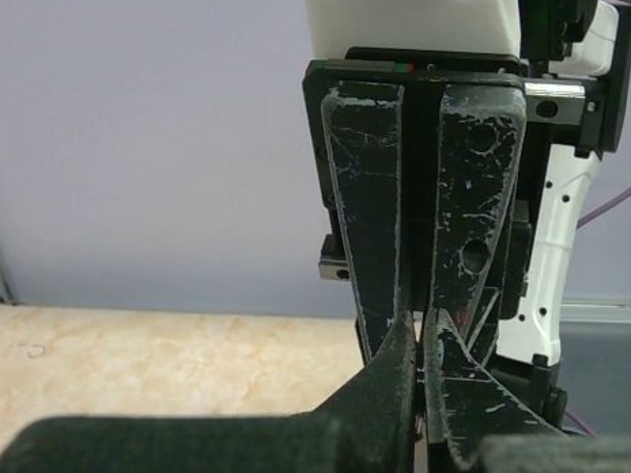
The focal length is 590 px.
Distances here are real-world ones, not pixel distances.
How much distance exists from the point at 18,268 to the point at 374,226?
3.126ft

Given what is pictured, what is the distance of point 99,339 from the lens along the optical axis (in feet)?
2.80

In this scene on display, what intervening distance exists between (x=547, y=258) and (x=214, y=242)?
21.09 inches

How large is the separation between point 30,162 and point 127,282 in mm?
213

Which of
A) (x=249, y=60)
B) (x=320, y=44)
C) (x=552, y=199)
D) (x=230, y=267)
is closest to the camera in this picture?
(x=320, y=44)

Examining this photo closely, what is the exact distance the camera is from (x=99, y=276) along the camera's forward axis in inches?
38.14

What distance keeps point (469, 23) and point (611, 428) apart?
59.2 centimetres

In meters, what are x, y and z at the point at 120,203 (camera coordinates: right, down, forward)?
(-0.271, -0.047, 0.900)

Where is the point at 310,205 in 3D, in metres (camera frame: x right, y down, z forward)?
(-0.003, -0.042, 0.836)

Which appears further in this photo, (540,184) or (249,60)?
(249,60)

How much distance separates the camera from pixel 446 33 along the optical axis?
6.18 inches

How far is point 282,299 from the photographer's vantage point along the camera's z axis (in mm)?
918

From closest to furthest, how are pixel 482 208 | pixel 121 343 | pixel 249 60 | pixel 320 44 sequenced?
pixel 482 208 < pixel 320 44 < pixel 249 60 < pixel 121 343

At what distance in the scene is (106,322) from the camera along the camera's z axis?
2.917ft

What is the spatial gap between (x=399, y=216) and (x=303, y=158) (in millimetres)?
653

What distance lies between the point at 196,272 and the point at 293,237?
0.550ft

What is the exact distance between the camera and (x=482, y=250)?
0.16 m

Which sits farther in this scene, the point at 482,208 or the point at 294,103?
the point at 294,103

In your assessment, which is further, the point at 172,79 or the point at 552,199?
the point at 172,79

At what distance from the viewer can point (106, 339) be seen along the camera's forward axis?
2.797 ft

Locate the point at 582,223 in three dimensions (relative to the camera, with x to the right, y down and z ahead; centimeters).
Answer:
(36.6, -1.8, 75.9)

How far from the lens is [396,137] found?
15.2cm

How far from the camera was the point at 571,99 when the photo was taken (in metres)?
0.15
